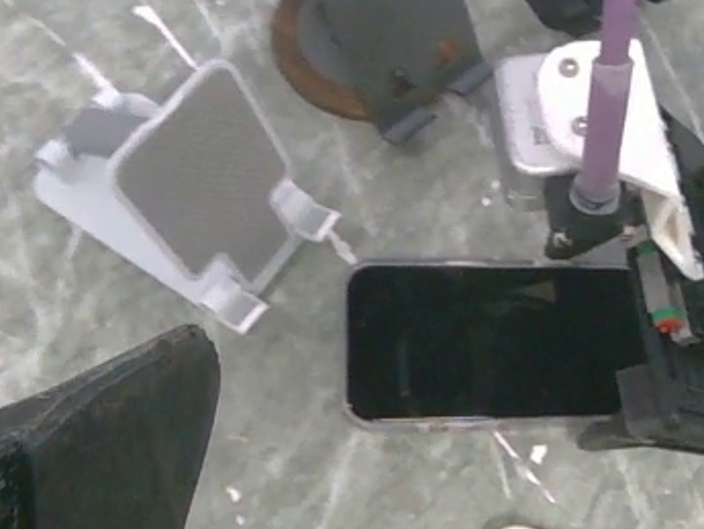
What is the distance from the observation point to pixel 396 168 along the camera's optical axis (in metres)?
0.43

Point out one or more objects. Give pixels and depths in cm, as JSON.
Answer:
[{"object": "brown disc", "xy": [305, 74], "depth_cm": 43.9}]

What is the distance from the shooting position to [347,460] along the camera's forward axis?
0.38m

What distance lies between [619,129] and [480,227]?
0.691ft

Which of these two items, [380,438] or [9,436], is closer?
[9,436]

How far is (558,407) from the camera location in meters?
0.38

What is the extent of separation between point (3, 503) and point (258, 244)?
291 millimetres

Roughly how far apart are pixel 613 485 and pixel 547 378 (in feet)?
0.18

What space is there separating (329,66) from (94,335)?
0.17 m

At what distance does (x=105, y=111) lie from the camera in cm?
40.7

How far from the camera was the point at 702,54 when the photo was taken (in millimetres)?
460

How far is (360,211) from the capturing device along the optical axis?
16.50 inches

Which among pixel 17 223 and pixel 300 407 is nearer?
pixel 300 407

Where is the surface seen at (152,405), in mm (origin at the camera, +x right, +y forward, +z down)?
(-27, 130, 20)

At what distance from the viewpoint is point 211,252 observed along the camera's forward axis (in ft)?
1.20

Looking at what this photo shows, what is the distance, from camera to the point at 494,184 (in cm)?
42.7

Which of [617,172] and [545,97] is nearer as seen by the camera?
[617,172]

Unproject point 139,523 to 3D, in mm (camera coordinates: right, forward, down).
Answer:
(-28, 127, 35)
